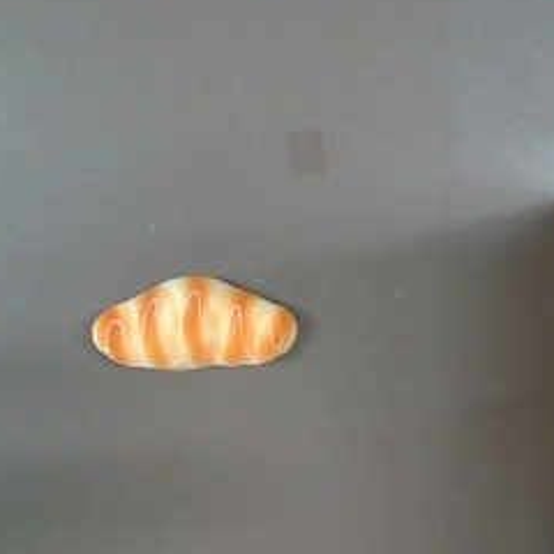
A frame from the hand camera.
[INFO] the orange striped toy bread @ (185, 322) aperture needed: 0.06 metres
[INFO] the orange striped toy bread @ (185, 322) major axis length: 0.13 metres
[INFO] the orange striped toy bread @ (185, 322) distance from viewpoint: 0.59 metres
